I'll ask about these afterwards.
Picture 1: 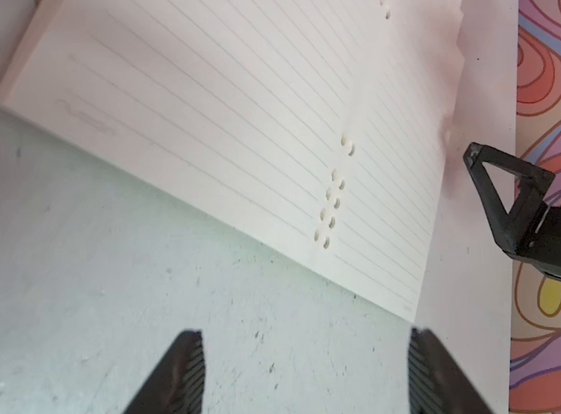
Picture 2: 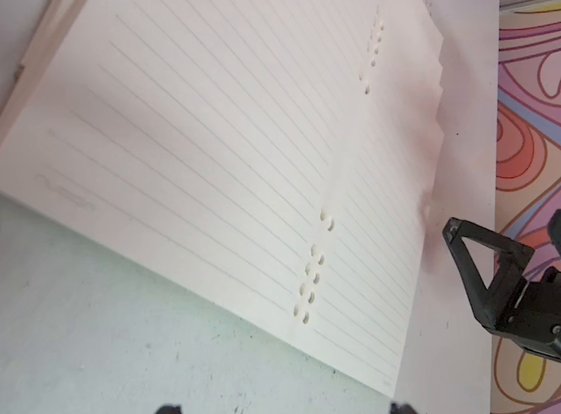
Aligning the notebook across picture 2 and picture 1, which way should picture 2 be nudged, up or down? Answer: up
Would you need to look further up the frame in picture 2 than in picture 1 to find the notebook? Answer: no
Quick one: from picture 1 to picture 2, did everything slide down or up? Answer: down
